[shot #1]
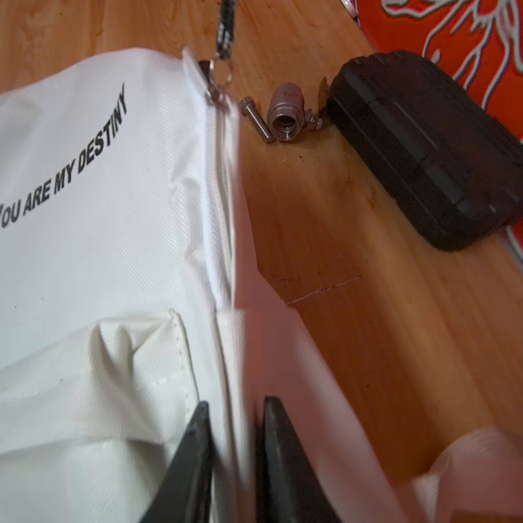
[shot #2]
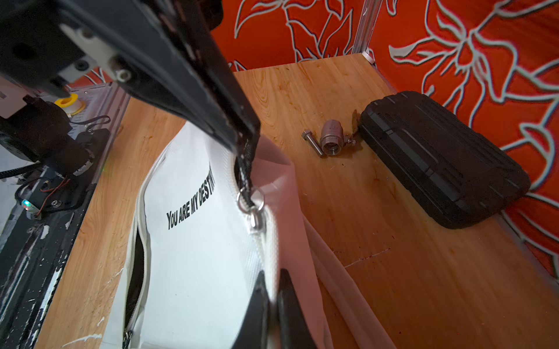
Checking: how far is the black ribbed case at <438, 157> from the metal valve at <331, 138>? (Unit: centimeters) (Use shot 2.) Close to 17.0cm.
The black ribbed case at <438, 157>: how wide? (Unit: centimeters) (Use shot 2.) 15.0cm wide.
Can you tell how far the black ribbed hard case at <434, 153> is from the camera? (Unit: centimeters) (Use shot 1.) 31.6cm from the camera.
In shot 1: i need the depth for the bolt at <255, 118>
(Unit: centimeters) 39.1cm or so.
